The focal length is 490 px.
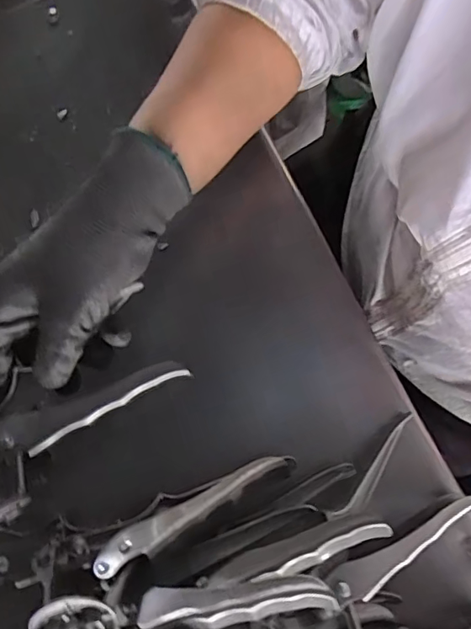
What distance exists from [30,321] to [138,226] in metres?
0.085

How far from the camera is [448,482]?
0.357 m

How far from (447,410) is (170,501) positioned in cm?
27.7

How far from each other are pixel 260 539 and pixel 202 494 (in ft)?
0.147

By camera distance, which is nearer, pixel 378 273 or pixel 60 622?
pixel 60 622

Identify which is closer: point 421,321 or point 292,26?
point 292,26

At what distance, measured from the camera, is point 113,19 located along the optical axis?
16.14 inches

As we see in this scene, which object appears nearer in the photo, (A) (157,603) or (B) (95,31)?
(A) (157,603)

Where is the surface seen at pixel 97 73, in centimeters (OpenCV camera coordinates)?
(-11.4, -19.7, 40.4)

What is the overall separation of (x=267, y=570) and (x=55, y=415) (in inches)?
6.13

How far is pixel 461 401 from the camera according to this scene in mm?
430

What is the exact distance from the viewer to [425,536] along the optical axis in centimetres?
32.0

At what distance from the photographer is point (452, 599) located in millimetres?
347

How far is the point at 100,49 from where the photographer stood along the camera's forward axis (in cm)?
40.6

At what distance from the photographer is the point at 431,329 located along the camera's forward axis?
1.221 feet

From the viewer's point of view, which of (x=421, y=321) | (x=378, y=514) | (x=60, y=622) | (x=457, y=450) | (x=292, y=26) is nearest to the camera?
(x=60, y=622)

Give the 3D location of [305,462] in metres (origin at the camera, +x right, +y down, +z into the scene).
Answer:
(0.052, 0.111, 0.369)

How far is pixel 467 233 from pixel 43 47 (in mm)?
359

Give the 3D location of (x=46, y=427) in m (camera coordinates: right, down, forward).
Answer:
(-0.112, 0.067, 0.285)

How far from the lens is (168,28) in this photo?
1.381 ft

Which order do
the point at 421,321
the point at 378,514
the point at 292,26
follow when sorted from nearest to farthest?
the point at 292,26 → the point at 378,514 → the point at 421,321

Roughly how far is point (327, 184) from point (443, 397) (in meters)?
0.236

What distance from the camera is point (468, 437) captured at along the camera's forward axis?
1.559 feet
